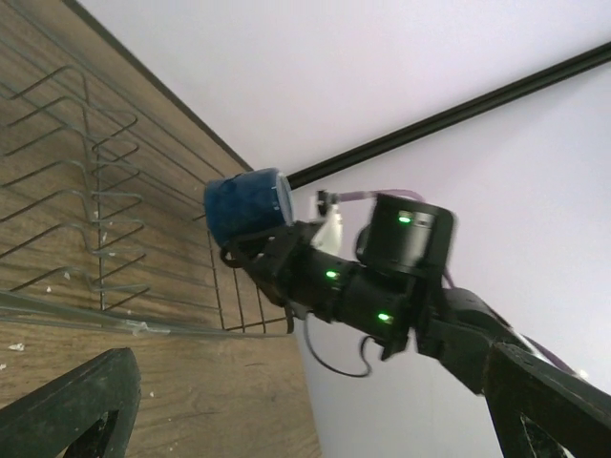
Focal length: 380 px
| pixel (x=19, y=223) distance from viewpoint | 31 centimeters. |
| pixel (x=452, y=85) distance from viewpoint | 79 centimeters. |
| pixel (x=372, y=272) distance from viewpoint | 33 centimeters. |
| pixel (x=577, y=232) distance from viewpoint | 72 centimeters. |
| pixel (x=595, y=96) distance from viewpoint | 78 centimeters. |
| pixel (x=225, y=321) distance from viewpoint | 56 centimeters. |
